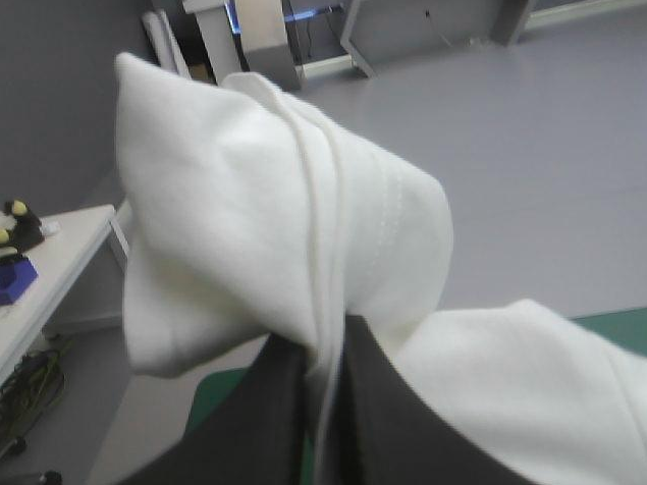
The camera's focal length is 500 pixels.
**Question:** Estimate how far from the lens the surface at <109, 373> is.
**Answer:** 87.4 inches

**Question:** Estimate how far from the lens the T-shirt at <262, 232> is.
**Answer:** 4.7 inches

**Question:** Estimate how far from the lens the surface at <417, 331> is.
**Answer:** 5.9 inches

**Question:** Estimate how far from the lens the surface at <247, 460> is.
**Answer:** 2.5 inches

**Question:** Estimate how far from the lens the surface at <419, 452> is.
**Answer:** 2.7 inches

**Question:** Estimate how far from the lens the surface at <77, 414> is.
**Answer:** 80.8 inches

